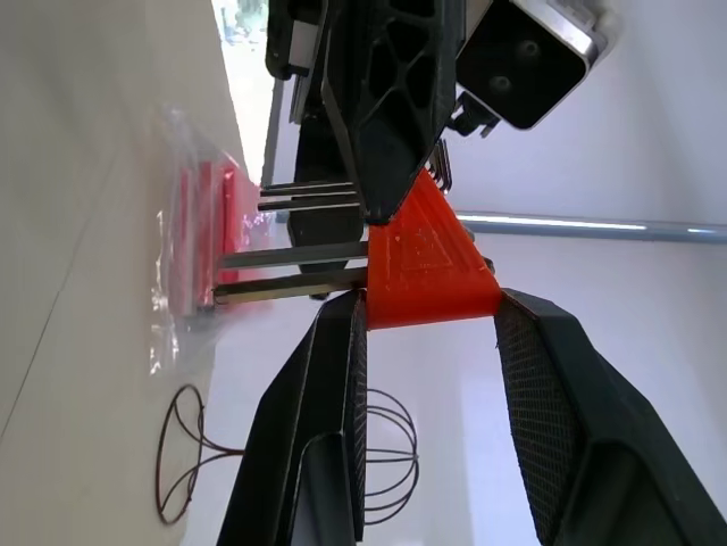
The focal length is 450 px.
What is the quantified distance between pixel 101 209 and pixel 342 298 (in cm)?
34.6

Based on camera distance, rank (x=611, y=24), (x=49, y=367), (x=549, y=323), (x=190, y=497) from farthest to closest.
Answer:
(x=190, y=497), (x=49, y=367), (x=611, y=24), (x=549, y=323)

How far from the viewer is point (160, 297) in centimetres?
45.0

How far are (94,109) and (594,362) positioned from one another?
399 mm

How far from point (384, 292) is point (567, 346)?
0.038 metres

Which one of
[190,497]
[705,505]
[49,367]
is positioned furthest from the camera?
[190,497]

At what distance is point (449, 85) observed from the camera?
0.288 feet

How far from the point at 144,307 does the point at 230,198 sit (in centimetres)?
19.1

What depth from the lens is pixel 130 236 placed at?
1.340 feet

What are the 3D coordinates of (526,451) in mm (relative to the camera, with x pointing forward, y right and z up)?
(77, 29, -31)

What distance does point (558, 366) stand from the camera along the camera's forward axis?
68 mm

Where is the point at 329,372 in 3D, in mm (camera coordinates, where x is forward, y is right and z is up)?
(69, -5, -15)

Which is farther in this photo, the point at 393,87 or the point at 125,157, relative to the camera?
the point at 125,157

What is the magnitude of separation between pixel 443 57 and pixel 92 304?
356 mm

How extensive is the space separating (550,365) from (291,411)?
1.57 inches

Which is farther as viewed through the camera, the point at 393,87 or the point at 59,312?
the point at 59,312

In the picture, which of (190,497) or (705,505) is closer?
(705,505)

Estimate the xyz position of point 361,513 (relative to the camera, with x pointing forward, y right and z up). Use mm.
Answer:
(73, 0, -40)

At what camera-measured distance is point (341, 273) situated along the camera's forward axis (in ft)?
0.361

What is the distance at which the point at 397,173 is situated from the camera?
9.6 cm

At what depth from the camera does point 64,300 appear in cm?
31.4

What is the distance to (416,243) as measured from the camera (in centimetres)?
10.4

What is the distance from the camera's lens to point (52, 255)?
0.301 m
